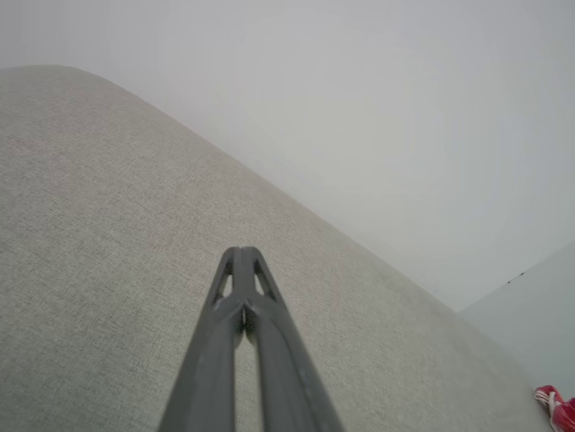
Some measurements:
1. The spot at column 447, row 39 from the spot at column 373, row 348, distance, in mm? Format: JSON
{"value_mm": 499}
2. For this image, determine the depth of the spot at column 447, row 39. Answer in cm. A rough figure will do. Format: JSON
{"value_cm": 51}
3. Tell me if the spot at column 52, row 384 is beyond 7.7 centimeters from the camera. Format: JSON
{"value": true}
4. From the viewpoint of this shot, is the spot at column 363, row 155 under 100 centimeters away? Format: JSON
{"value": true}
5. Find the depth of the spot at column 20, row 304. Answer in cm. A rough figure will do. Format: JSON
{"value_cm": 15}
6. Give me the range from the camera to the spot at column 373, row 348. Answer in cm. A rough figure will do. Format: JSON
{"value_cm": 28}
